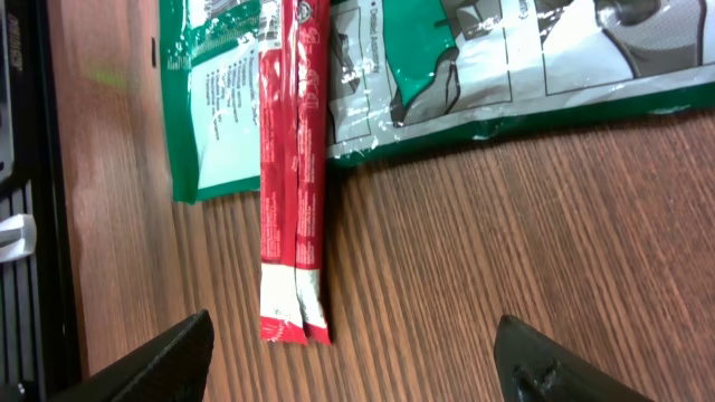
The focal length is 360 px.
If a scanner moves across this frame left to right, which of the package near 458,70 or the packet near 294,20 gets scanned earlier?
Answer: the packet
Taking error as where the robot ended minus where it should be, in image x increasing rightward: if it should be at the packet near 294,20 but ended at the package, is the error negative or positive?
Answer: positive
